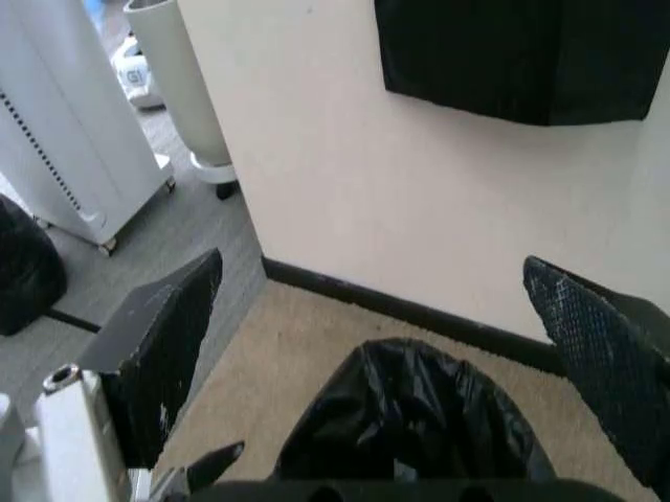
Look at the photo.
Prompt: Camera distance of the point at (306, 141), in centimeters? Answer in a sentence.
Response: The point at (306, 141) appears at a camera distance of 63.0 cm.

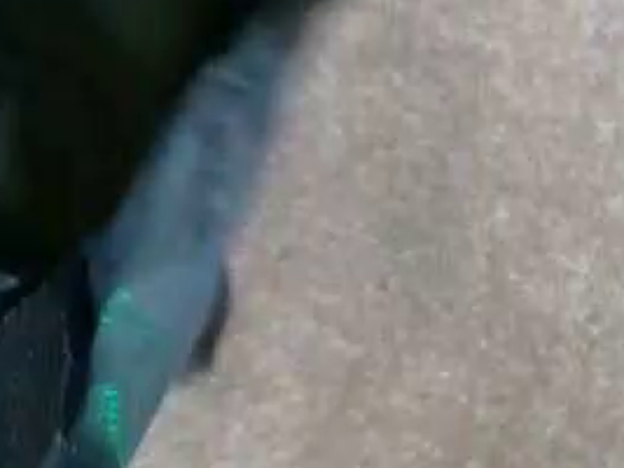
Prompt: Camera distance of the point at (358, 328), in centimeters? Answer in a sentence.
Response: The point at (358, 328) appears at a camera distance of 36.3 cm.

